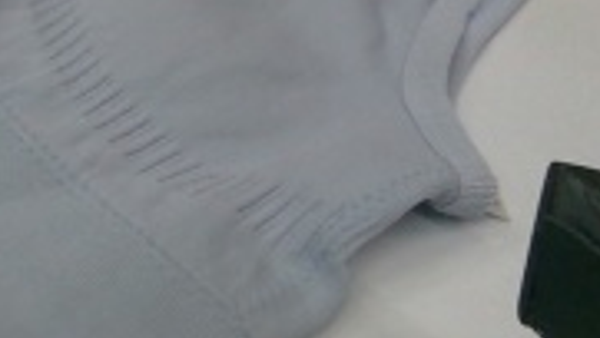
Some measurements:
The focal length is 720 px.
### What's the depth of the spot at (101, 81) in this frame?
about 8.0 inches

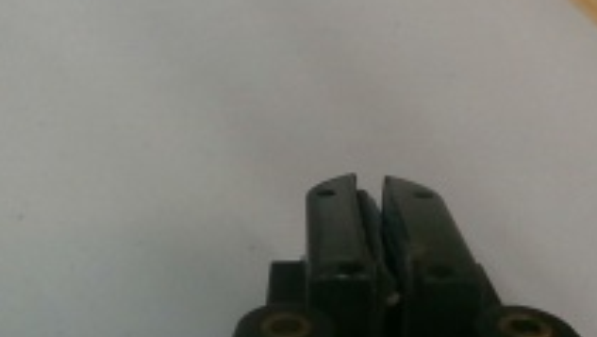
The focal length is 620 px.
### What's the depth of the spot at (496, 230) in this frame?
about 5.9 inches

